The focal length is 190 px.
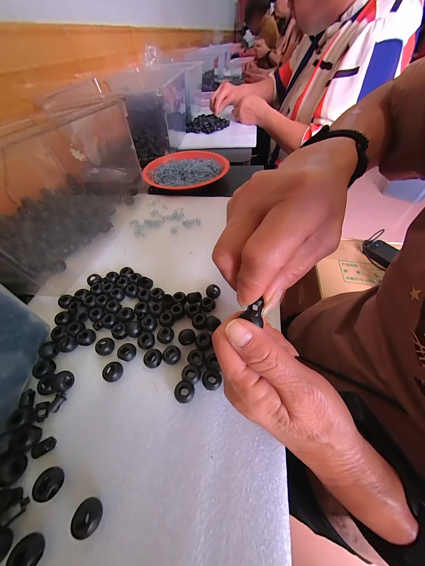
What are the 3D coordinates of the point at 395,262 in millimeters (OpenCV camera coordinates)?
(216, -24, 227)

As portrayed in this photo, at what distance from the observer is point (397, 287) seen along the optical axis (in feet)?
0.695

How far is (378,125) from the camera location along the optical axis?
0.240m

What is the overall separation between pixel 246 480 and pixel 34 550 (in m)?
0.155

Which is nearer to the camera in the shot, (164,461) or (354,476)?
(354,476)

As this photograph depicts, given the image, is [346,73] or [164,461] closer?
[164,461]

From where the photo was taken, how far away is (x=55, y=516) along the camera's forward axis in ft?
0.490

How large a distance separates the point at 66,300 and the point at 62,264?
0.077 m

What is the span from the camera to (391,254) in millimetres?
738

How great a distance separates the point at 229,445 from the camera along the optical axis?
0.164m

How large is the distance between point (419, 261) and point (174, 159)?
2.011 ft

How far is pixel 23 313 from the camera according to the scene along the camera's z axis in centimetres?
19.7

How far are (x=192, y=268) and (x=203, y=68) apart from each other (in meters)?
2.356

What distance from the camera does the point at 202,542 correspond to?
13.6 centimetres

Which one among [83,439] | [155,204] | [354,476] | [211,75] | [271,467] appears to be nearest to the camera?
[354,476]

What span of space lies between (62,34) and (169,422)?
1.088 m

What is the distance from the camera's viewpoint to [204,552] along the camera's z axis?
0.133 m

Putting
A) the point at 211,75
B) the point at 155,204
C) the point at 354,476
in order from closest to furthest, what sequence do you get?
the point at 354,476 < the point at 155,204 < the point at 211,75

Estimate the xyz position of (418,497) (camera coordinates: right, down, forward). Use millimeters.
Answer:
(134, 139, 125)

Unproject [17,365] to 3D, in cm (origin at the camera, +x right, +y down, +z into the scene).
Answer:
(-19.5, 8.2, 19.2)

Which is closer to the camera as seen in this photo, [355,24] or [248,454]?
[248,454]

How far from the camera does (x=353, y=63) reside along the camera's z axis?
0.666 m

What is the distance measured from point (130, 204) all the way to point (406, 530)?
1.741 ft
